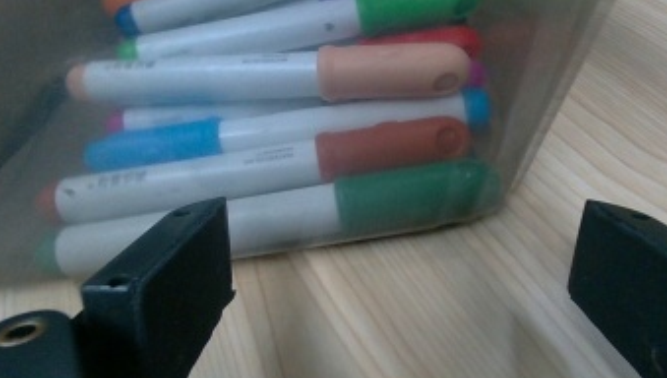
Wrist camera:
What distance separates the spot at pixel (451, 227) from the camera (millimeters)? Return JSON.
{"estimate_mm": 132}
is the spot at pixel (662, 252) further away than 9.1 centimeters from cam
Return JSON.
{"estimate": false}
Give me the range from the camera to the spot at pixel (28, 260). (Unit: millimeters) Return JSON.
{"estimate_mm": 134}
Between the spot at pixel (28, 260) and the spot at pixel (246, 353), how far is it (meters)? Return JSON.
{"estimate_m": 0.075}
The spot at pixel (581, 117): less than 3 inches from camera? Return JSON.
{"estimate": false}
